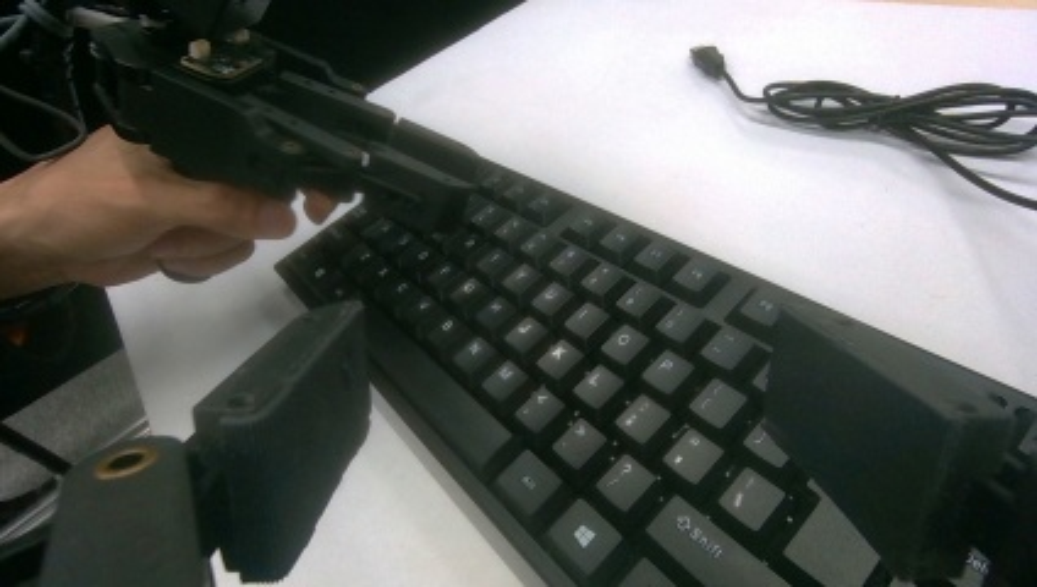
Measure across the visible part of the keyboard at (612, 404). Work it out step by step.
True size ~ 12.7 cm
Edge pixels: (487, 513), (760, 278)
Size in pixels = sqrt((760 - 487)**2 + (513 - 278)**2) = 360 px
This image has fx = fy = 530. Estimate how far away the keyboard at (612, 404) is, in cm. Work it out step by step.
Depth = focal length * true size / size in pixels = 530 * 12.7 / 360 = 18.7 cm
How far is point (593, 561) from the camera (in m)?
0.14
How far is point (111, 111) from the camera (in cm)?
18.4
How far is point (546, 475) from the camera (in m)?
0.17
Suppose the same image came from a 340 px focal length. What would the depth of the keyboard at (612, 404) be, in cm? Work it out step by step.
Depth = focal length * true size / size in pixels = 340 * 12.7 / 360 = 12.0 cm
